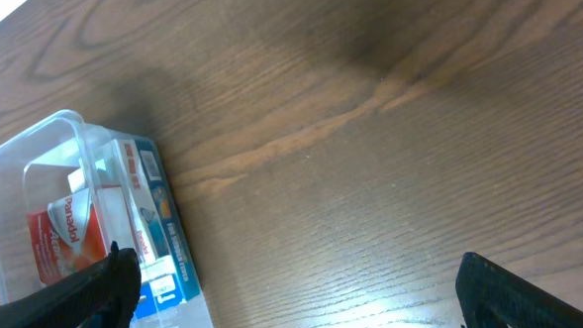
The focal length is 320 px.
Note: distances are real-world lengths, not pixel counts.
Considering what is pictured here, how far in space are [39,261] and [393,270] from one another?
29.6 cm

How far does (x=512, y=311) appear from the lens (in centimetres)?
7.0

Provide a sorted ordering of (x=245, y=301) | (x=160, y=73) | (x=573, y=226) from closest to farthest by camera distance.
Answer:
(x=573, y=226)
(x=245, y=301)
(x=160, y=73)

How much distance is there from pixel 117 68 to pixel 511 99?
40.2 centimetres

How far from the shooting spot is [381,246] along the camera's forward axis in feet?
0.90

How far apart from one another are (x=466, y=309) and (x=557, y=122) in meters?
0.22

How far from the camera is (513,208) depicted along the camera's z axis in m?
0.24

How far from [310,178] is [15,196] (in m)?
0.28

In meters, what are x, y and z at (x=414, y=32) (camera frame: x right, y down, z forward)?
(0.105, -0.113, 0.270)

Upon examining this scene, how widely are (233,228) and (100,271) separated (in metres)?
0.24

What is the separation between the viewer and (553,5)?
0.24m

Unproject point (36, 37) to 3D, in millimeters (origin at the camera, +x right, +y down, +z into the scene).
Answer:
(-335, -167, 422)

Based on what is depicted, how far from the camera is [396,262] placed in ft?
0.89

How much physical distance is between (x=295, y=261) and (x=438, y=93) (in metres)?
0.19

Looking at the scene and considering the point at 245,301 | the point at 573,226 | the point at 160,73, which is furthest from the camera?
the point at 160,73

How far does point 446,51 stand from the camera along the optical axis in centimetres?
26.1

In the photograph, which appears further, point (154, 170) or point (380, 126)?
point (154, 170)

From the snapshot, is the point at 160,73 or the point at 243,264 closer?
the point at 243,264

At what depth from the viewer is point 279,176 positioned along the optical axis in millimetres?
306

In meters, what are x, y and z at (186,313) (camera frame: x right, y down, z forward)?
(-0.107, 0.153, 0.332)

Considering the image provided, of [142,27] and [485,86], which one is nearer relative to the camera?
[485,86]

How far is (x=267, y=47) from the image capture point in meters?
0.31

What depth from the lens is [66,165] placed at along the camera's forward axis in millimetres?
340
